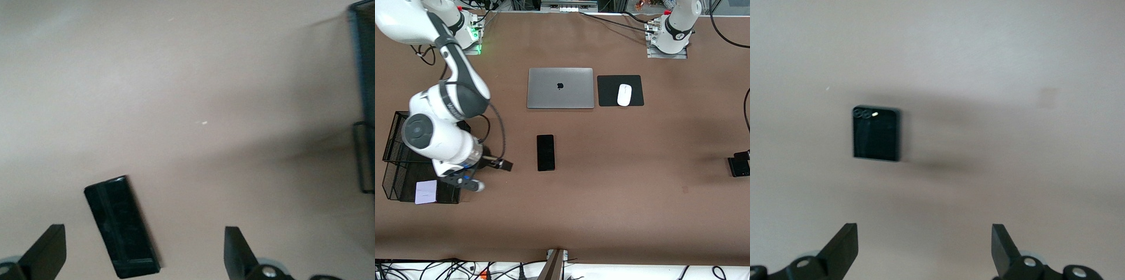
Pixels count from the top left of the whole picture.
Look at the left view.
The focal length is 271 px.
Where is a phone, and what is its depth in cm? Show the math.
Position in the image: (122, 227)
Edges: (104, 182), (140, 276)
Size in pixels = sqrt((140 - 104)^2 + (276 - 182)^2) = 101 px
Real size: about 16.1 cm
Depth = focal length * real size / size in pixels = 271 * 16.1 / 101 = 43.2 cm
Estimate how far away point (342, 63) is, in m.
0.314
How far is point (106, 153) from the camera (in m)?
0.394
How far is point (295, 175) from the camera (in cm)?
35.0
